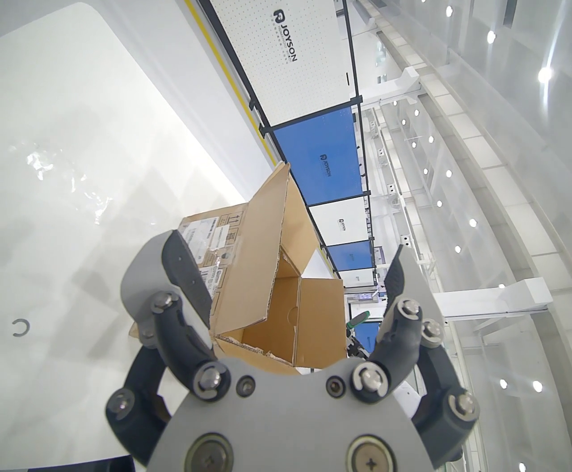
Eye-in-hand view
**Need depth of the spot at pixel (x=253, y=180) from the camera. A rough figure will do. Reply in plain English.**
Its depth is about 219 centimeters.

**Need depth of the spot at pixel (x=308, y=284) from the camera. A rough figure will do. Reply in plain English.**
Its depth is about 60 centimeters.

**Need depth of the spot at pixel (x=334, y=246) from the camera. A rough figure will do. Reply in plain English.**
Its depth is about 461 centimeters.

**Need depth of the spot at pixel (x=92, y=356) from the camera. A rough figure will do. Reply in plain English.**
Its depth is about 26 centimeters.

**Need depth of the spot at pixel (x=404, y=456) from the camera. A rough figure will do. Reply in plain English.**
Its depth is about 5 centimeters.

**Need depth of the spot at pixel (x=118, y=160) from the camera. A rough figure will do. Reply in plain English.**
Its depth is about 33 centimeters.

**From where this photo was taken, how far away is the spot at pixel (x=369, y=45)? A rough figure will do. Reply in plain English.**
Roughly 637 centimeters from the viewpoint.

